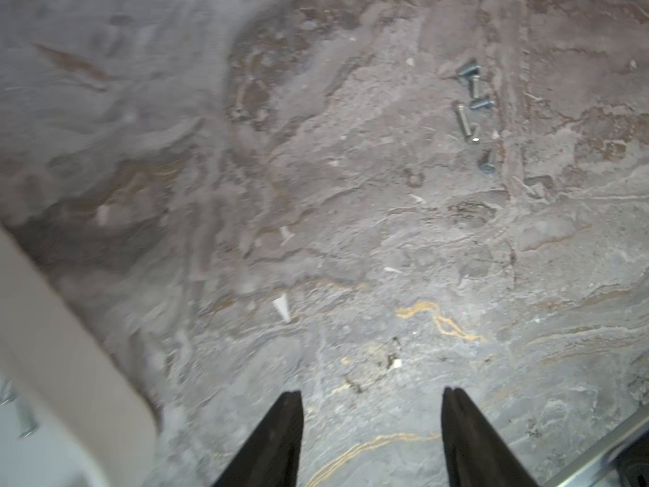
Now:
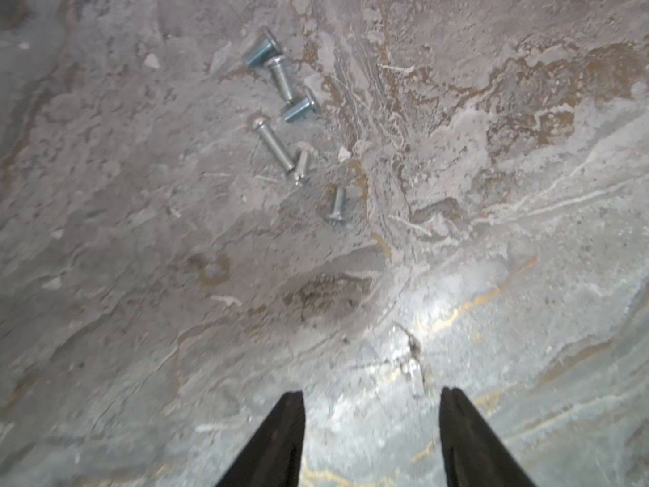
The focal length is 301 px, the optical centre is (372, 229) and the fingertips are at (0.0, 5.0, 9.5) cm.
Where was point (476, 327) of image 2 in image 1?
[550, 257]
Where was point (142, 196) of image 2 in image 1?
[389, 129]
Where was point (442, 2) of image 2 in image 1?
[562, 67]
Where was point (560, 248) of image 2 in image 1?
[606, 223]
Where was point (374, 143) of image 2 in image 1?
[513, 134]
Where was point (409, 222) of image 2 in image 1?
[523, 183]
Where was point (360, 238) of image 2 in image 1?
[495, 184]
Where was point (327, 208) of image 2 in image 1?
[481, 162]
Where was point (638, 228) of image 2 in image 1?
out of view
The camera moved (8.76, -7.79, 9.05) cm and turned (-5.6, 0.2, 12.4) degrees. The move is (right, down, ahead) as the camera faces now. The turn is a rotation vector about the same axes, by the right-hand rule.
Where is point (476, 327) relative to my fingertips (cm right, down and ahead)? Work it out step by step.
Match in image 1: (550, 257)
Lens distortion: small
With the camera's turn undone = (550, 257) rotated by (5.6, -0.2, -12.4) degrees = (548, 189)
Parallax in y = 189 − 327 = -138 px
Pixels from centre = 189 − 229 = -40 px
Depth = (focal length × move down − pixels from centre × move ahead) / parallax = (301 × (-7.79) − (-40) × 9.05) / (-138) = (-2344.79 − (-362)) / (-138) = -1982.79 / (-138) = 14.4 cm
Right of the camera ≈ 5.0 cm
Down from the camera ≈ 4.4 cm
Offset = (right, down, depth) − fingertips = (5.0, 4.4, 14.4) − (0.0, 5.0, 9.5) = (5.0, -0.6, 4.9) cm
Between the fingers? no
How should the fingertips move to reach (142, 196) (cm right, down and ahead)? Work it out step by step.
Match in image 1: (389, 129)
Lens distortion: small
With the camera's turn undone = (389, 129) rotated by (5.6, -0.2, -12.4) degrees = (363, 94)
Parallax in x = 363 − 142 = 221 px
Pixels from centre = 363 − 372 = -9 px
Depth = (focal length × move right − pixels from centre × move ahead) / parallax = (301 × 8.76 − (-9) × 9.05) / 221 = (2636.76 − (-81.45)) / 221 = 2718.21 / 221 = 12.3 cm
Right of the camera = (x − centre x) × depth / focal length = (142 − 372) × 12.3 / 301 = -9.4 cm
Down from the camera = (y − centre y) × depth / focal length = (196 − 229) × 12.3 / 301 = -1.3 cm
Offset = (right, down, depth) − fingertips = (-9.4, -1.3, 12.3) − (0.0, 5.0, 9.5) = (-9.4, -6.3, 2.8) cm
Between the fingers? no
